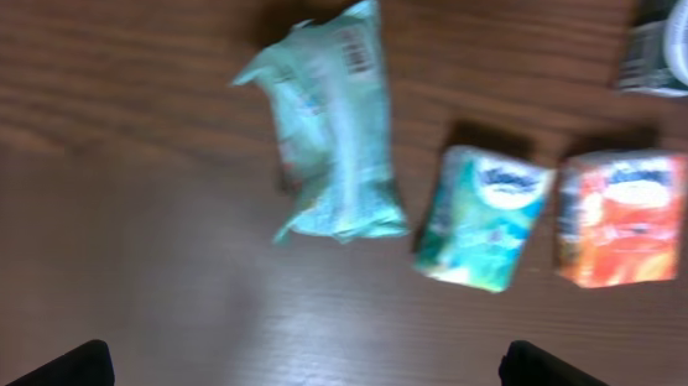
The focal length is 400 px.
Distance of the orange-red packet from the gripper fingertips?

21.6 cm.

